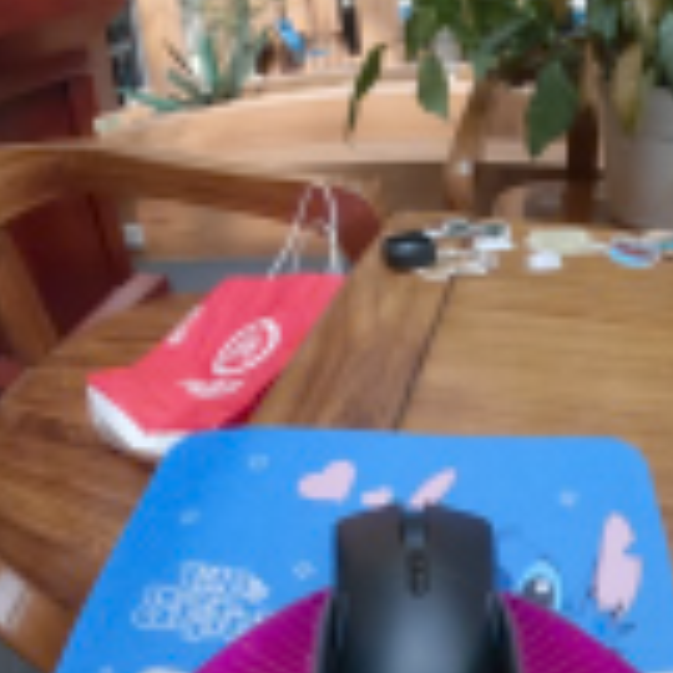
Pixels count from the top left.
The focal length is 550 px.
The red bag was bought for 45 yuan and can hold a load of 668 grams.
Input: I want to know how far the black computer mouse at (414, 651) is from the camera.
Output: 11.6cm
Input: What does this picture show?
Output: A black computer mouse sits on a blue patterned mat at a wooden table, with a red bag lying on a wooden seat beside it.
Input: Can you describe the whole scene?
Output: In the foreground, a black computer mouse rests on a bright blue mat with pink and purple designs. To the left, a red bag with white markings lies on a wooden seat, and a few small items sit on the far part of the table. Leafy green plants and more wooden furniture fill the background.
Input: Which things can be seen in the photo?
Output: A black mouse, a blue mat, a red bag with pale handles, wooden furniture, small items on the table and green plants.
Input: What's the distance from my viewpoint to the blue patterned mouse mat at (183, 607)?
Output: 20.4cm
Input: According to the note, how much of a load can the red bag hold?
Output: It can hold a load of 668 grams.
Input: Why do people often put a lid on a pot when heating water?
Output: A lid keeps heat in, so the water boils sooner.
